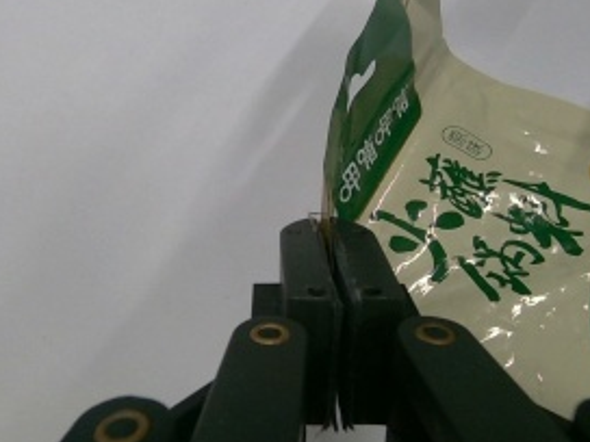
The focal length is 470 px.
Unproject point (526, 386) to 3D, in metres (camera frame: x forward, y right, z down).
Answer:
(0.114, 0.055, 0.040)

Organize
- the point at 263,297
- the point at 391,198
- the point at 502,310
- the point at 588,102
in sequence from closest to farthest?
1. the point at 263,297
2. the point at 502,310
3. the point at 391,198
4. the point at 588,102

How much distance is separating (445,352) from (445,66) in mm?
136

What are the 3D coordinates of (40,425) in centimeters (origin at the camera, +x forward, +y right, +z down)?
(12.2, -6.9, 5.5)

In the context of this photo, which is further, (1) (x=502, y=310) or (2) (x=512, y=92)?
(2) (x=512, y=92)

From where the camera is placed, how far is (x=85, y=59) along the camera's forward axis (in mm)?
178

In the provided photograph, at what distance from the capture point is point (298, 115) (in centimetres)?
16.8

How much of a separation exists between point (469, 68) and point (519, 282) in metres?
0.087

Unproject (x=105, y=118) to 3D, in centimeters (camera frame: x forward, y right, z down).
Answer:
(16.6, -6.8, -3.7)

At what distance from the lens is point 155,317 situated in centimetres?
13.6

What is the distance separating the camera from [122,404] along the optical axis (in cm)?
6.0

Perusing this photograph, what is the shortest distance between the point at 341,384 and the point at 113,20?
0.563ft

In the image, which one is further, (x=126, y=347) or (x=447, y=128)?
(x=447, y=128)

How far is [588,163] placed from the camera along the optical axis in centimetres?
15.2

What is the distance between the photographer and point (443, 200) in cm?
14.7

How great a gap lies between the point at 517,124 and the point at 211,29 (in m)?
0.119

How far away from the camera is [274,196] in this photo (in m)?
0.153

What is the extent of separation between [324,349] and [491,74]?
13.9 centimetres

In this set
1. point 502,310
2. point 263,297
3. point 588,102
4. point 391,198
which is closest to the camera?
point 263,297

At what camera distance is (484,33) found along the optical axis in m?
0.185

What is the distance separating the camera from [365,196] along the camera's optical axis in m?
0.144

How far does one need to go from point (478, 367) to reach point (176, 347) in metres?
0.091

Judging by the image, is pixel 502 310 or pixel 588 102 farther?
pixel 588 102
